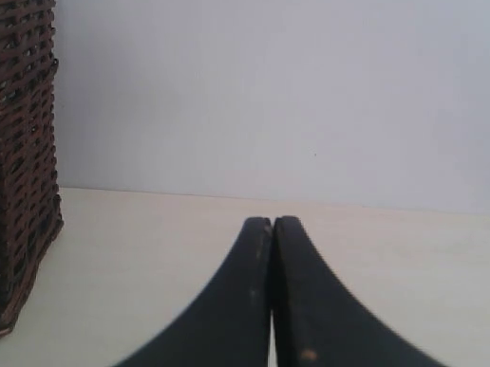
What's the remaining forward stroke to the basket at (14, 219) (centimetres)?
27.0
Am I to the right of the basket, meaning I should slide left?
yes
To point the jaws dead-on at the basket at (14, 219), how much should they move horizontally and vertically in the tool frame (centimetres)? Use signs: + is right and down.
(-22.8, 15.9)
